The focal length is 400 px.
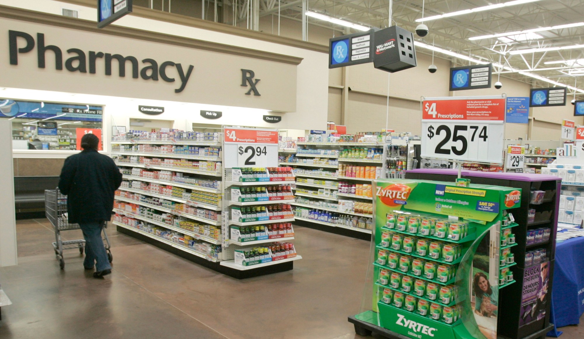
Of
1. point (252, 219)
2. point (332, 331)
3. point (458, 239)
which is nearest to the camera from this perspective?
point (458, 239)

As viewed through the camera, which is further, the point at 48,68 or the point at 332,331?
the point at 48,68

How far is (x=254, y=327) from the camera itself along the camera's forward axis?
3.88 m

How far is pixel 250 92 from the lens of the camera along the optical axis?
11.6m

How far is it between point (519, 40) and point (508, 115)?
17.4 feet

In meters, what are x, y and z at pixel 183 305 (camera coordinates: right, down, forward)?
(-1.19, 1.49, 4.38)

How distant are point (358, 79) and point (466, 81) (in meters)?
5.51

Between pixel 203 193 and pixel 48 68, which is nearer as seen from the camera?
pixel 203 193

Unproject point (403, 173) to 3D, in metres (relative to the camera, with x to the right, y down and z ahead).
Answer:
(2.01, 0.08, 7.22)

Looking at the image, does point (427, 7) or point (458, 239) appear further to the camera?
point (427, 7)

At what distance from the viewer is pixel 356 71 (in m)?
18.2

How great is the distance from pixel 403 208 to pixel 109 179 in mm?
3784

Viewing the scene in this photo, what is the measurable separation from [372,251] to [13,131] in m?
9.43

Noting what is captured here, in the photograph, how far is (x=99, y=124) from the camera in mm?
10414

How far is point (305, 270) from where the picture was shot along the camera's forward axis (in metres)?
5.82

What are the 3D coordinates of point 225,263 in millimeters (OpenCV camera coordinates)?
(-900, 1272, 5426)

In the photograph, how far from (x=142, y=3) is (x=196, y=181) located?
31.4 feet

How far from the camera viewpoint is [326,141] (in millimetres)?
8992

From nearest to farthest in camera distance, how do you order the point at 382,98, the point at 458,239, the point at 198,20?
the point at 458,239 → the point at 198,20 → the point at 382,98

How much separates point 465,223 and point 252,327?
7.20ft

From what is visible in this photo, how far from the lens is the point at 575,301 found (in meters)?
4.10

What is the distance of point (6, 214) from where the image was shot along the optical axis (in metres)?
3.63

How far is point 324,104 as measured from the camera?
536 inches
